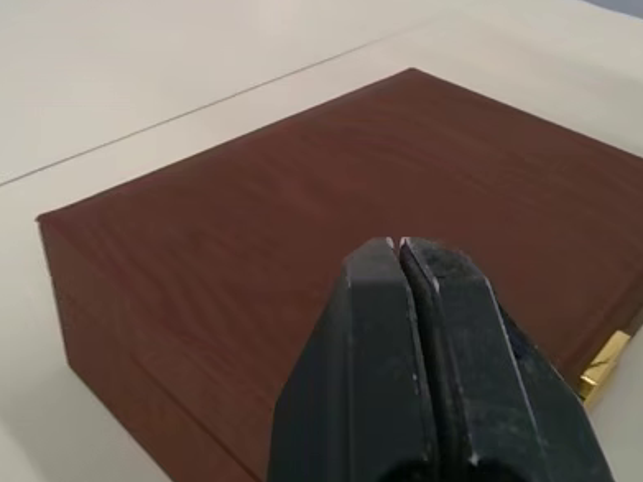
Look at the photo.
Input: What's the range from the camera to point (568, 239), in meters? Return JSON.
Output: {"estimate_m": 0.238}
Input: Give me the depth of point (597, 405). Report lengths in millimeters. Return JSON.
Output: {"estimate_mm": 284}
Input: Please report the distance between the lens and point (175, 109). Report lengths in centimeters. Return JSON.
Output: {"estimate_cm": 44.7}
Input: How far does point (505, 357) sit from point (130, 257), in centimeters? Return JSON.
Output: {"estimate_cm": 16.6}
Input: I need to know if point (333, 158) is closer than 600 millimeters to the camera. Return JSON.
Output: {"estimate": true}
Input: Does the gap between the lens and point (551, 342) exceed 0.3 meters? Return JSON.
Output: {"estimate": false}
